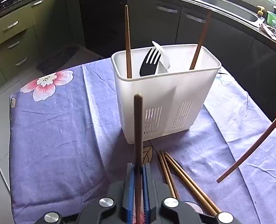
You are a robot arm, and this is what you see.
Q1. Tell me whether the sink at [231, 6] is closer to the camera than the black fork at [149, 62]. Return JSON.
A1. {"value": false}

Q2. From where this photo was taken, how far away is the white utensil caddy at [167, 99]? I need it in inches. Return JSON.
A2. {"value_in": 9.3}

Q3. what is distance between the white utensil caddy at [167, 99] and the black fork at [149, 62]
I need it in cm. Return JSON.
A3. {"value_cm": 6.1}

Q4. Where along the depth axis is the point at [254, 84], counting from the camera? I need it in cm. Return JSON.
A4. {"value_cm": 74.7}

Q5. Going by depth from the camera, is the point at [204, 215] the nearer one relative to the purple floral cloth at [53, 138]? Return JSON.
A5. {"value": true}

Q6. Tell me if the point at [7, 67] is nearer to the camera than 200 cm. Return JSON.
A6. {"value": true}

